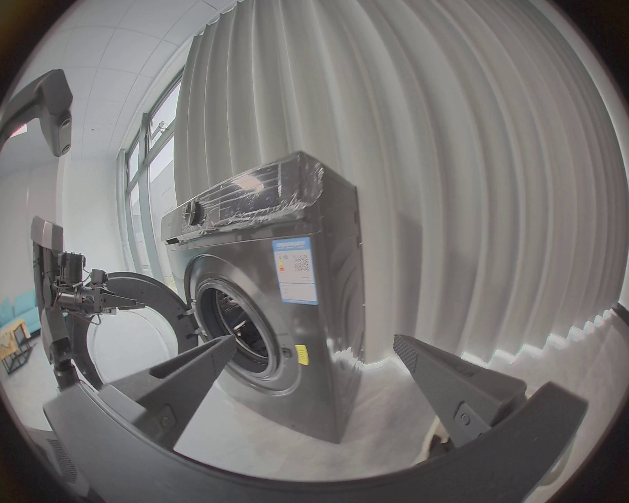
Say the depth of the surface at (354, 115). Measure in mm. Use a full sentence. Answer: The depth of the surface at (354, 115) is 519 millimetres.
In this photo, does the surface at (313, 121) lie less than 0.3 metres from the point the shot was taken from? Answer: no
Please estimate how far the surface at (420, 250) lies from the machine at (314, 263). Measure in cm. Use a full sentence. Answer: Measured point to point, the surface at (420, 250) and the machine at (314, 263) are 47.1 centimetres apart.
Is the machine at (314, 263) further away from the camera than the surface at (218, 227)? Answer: no
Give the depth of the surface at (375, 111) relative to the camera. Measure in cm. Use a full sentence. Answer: The surface at (375, 111) lies at roughly 51.7 centimetres from the camera.
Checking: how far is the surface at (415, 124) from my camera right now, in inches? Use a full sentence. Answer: The distance between the lens and the surface at (415, 124) is 17.4 inches.
